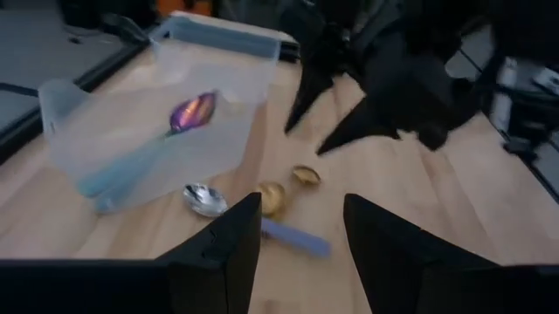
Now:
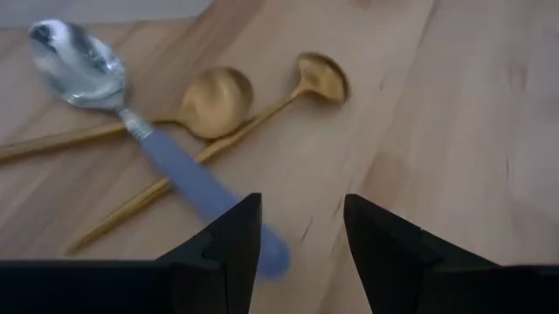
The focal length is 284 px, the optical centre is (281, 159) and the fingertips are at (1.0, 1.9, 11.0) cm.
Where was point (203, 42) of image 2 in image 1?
[246, 175]
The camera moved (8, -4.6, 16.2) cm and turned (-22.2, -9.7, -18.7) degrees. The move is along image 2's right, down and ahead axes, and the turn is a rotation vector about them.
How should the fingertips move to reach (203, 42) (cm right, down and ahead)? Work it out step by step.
Match in image 1: (246, 175)
Lens distortion: small
Corrected for the turn = (246, 175) rotated by (22.2, 9.7, 18.7) degrees = (309, 58)
Disparity in x = 309 - 203 = 106 px
Pixels from centre = 309 - 281 = 28 px
Depth = (focal length * move right - pixels from centre * move ahead) / disparity = (284 * 8 - 28 * 16.2) / 106 = (2272 - 453.6) / 106 = 1818.4 / 106 = 17.2 cm
Right of the camera = (x - centre x) * depth / focal length = (203 - 281) * 17.2 / 284 = -4.7 cm
Down from the camera = (y - centre y) * depth / focal length = (42 - 159) * 17.2 / 284 = -7.1 cm
From the fingertips = (right, down, depth) - fingertips = (-4.7, -7.1, 17.2) - (1.0, 1.9, 11.0) = (-5.7, -9.0, 6.2) cm
Is that point where the fingertips would close? no
